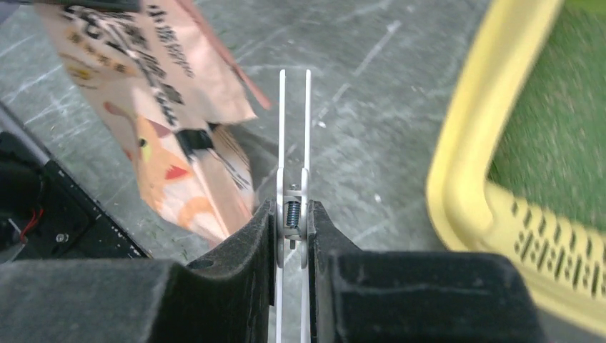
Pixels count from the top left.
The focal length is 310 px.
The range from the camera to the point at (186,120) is 9.3 inches.
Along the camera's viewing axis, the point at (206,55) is 11.1 inches out.
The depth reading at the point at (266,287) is 3.5 inches.
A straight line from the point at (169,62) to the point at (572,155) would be 15.9 inches long.
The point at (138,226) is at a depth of 15.0 inches.
